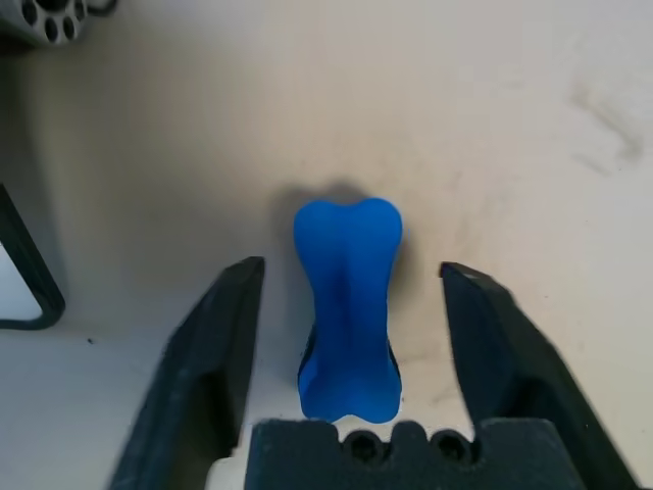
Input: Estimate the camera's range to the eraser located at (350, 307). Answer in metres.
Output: 0.112 meters.
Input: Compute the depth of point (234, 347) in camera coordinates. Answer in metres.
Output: 0.077 meters.
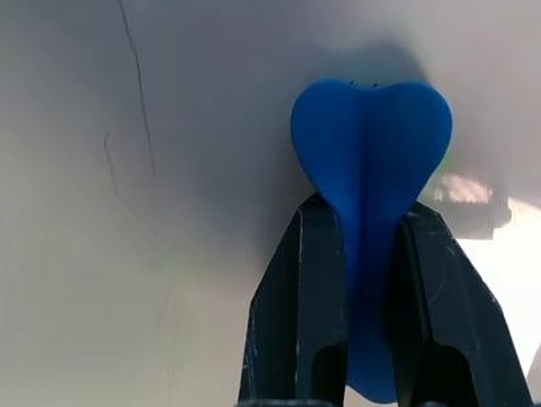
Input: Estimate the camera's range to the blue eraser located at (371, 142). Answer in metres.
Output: 0.104 meters.
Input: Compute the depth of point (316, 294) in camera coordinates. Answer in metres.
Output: 0.084 meters.
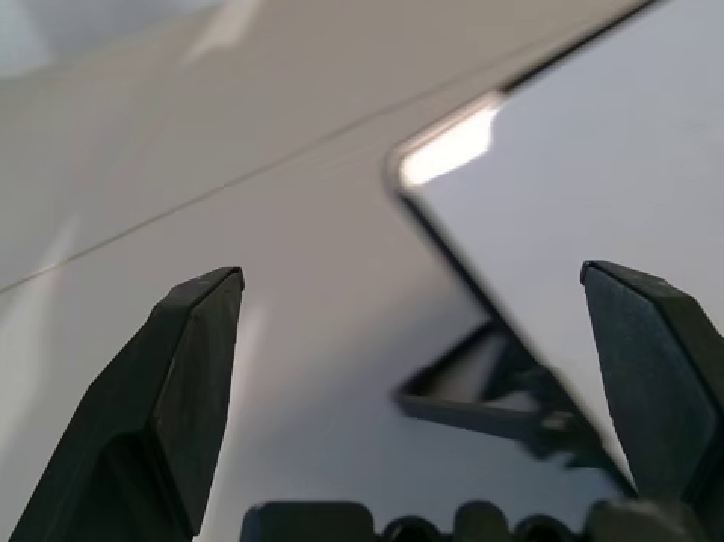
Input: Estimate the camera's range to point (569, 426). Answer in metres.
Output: 0.175 meters.
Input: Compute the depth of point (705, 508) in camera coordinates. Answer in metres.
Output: 0.084 meters.
